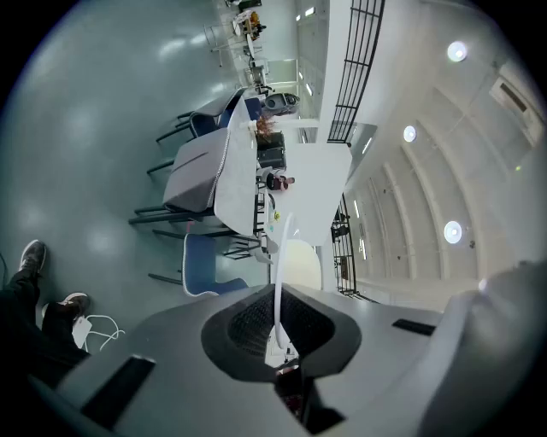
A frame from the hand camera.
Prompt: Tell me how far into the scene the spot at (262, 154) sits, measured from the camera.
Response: Approx. 369 cm.

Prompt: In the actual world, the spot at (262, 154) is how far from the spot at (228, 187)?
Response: Approx. 353 cm.

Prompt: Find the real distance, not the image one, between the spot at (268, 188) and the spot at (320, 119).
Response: Approx. 312 cm.

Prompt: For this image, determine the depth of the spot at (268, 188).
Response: Approx. 375 cm.

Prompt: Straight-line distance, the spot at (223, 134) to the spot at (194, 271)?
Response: Approx. 84 cm.

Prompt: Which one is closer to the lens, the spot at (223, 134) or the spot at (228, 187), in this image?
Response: The spot at (223, 134).

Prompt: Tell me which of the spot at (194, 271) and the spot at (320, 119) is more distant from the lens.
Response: The spot at (320, 119).

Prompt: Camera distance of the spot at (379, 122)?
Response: Approx. 340 cm.

